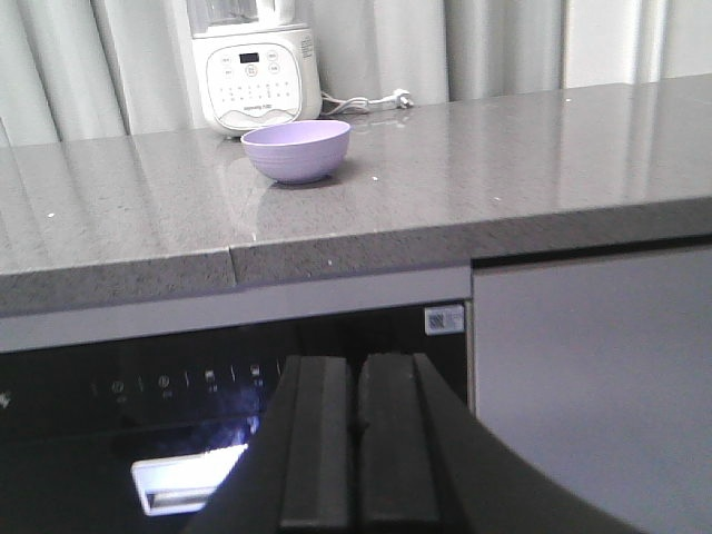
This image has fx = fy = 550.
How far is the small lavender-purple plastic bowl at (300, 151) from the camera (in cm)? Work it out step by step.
Physical span ~ 11.8 cm
Opposite edges: (245, 151), (345, 151)
Span in the image = 345 - 245 = 100 px
Distance = focal length * physical span / span in the image = 550 * 11.8 / 100 = 64.9 cm
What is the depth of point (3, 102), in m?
1.068
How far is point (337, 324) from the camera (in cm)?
56.3
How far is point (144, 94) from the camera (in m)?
1.076
